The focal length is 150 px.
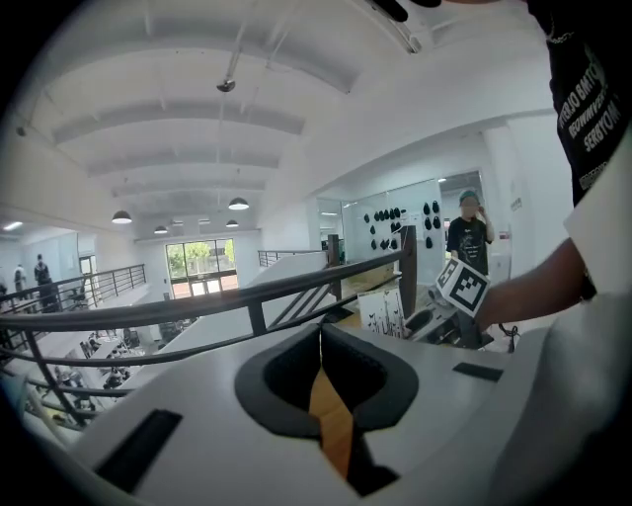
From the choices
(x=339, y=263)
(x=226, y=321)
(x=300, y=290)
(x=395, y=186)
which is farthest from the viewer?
(x=395, y=186)

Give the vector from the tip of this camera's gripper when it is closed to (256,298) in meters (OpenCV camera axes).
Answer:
(-0.272, 0.148, 0.486)

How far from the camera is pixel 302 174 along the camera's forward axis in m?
3.055

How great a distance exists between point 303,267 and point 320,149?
86.15 inches

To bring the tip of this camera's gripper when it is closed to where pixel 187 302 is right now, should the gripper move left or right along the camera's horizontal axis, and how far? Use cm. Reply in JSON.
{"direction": "left", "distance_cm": 50.5}

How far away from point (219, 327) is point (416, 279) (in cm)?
259.6

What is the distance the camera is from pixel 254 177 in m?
4.504

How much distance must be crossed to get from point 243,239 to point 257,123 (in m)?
4.643

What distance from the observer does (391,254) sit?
1287mm

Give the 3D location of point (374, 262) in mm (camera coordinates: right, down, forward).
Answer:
(431, 79, 1087)

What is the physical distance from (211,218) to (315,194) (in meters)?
4.498

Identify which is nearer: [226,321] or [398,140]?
[398,140]

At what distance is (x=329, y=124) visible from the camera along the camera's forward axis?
7.079 ft

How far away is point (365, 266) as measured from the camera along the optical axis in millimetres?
1002

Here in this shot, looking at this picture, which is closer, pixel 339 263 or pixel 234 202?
pixel 339 263

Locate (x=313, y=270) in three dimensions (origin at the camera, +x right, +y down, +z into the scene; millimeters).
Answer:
(-76, 317, 2563)

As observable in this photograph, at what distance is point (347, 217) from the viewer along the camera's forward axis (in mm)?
4365

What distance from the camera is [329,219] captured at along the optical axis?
4.516m

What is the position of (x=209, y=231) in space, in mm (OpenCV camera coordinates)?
(-4185, -788, 5015)

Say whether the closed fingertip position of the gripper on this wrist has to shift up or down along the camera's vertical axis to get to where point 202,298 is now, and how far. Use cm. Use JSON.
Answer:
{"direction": "down", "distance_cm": 12.9}

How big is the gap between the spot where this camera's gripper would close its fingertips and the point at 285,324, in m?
0.680

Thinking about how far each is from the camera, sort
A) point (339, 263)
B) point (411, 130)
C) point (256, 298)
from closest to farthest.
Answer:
point (256, 298) → point (411, 130) → point (339, 263)

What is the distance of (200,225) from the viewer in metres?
4.801

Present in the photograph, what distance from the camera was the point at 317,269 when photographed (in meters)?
2.607

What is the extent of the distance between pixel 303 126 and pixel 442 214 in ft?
11.651

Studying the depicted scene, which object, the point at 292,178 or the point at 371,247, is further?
the point at 371,247

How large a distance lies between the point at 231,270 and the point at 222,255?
0.773m
